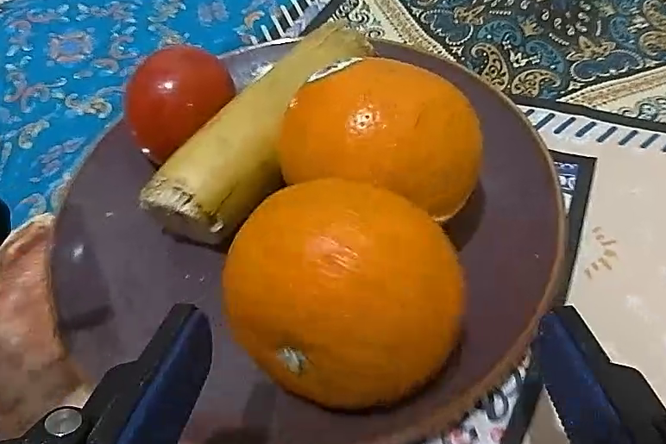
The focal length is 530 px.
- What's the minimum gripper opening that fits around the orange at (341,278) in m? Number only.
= 0.062
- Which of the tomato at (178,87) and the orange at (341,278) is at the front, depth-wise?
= orange
